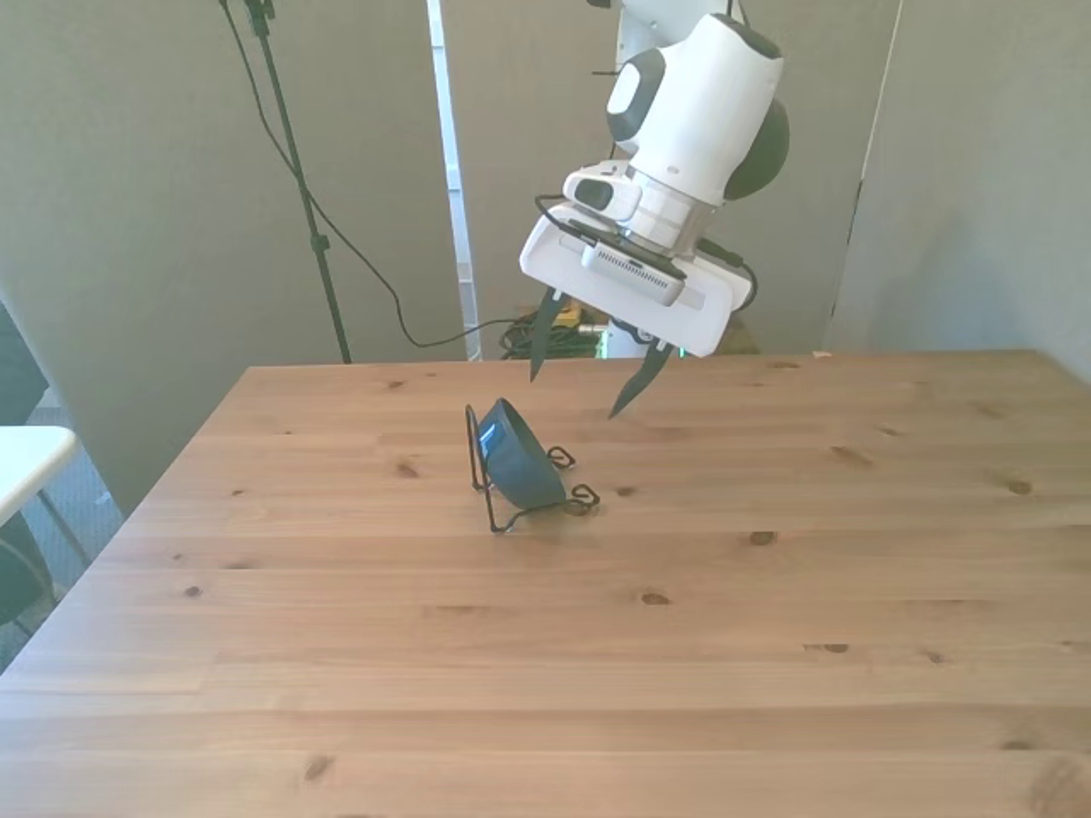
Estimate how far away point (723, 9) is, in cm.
69.8
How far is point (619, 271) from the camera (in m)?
0.605
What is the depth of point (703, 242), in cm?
59.4
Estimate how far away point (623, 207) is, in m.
0.564
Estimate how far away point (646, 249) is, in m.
0.580
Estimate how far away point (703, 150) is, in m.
0.533
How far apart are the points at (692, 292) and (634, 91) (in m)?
0.179
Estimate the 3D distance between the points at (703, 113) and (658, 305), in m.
0.163
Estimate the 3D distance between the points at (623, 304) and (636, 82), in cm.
18.8
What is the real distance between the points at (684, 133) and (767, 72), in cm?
7.5
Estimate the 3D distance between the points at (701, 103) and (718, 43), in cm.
4.3
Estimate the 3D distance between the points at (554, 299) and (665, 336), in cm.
11.0
